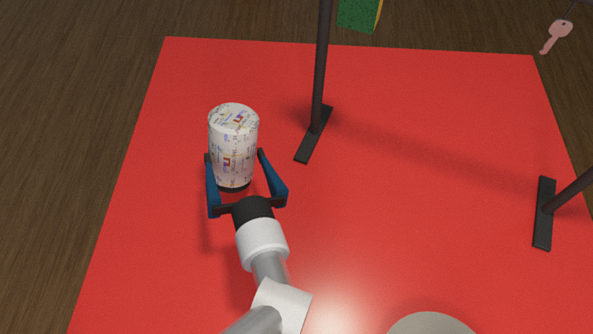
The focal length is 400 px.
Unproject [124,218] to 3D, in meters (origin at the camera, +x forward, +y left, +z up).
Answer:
(0.742, 0.322, -0.096)

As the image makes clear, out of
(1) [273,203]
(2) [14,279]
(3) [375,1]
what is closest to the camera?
(3) [375,1]

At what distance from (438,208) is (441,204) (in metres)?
0.012

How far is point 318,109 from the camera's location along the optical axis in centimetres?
76.7

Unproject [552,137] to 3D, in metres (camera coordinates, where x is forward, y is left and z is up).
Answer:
(0.858, -0.553, 0.064)

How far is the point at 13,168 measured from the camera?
187.2cm

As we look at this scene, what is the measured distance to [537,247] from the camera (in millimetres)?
720

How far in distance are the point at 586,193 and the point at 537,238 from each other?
1.457 metres

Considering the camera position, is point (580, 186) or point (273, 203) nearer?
point (273, 203)

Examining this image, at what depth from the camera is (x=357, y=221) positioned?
747mm

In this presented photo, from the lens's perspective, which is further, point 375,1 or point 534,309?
point 534,309

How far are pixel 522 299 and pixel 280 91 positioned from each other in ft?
2.059

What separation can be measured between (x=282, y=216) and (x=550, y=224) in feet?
1.640

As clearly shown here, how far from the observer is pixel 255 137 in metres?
0.642

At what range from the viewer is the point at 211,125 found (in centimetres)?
61.5

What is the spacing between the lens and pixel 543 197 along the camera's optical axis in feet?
2.515

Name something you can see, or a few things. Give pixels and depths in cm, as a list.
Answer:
- jar (232,145): 62.3 cm
- key (556,32): 48.0 cm

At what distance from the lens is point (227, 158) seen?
64.1 cm
